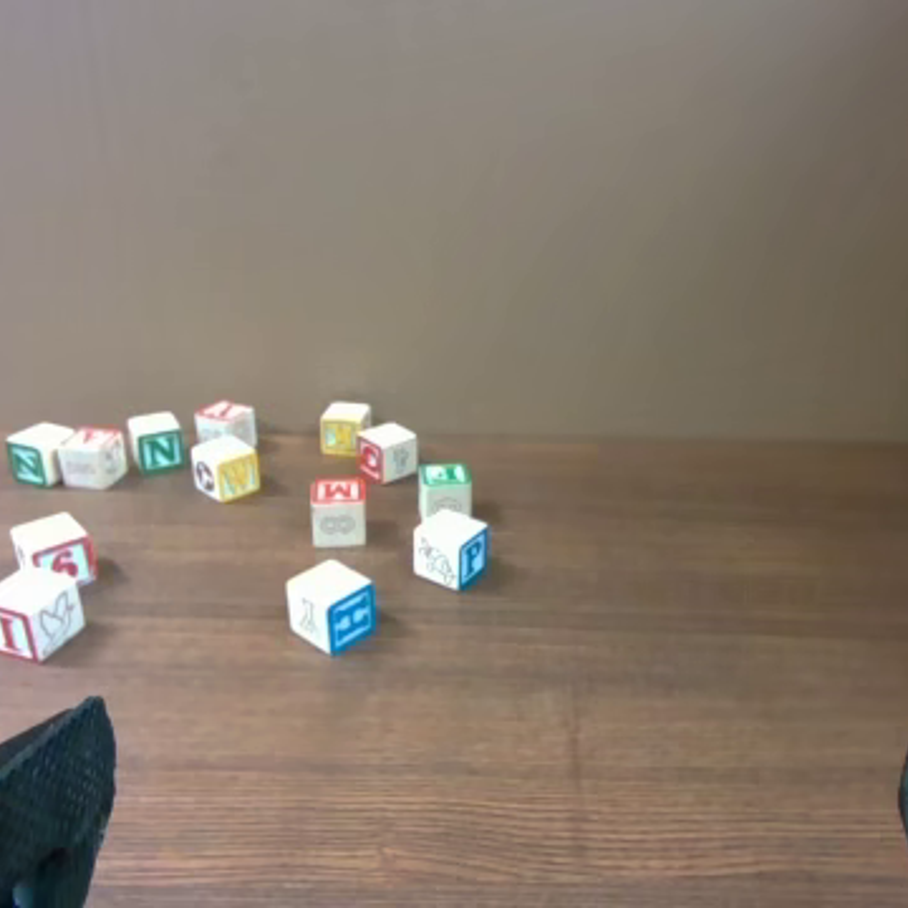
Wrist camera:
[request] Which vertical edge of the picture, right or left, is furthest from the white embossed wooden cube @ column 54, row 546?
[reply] right
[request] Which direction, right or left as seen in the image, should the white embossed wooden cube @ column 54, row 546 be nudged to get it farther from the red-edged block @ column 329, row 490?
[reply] left
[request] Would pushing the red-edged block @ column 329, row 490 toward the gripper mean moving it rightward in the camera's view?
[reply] yes
